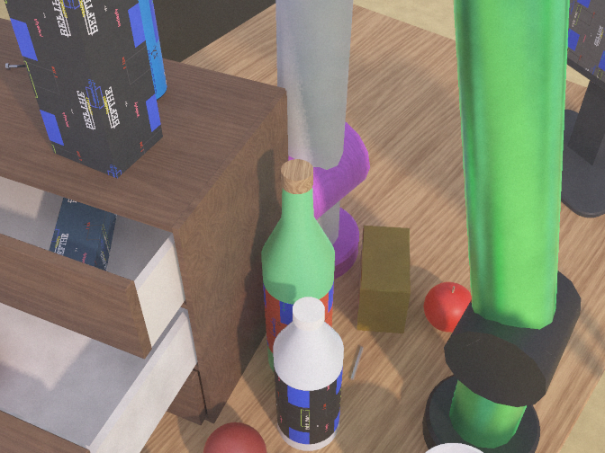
- depth reading for the bottle @ (308,377): 0.676m.
- point (248,92)/the block @ (383,279) farther from lens: The block @ (383,279).
- closer to camera (point (453,132) vs point (28,31)): Point (28,31).
- point (164,312) range from camera: 0.624m.
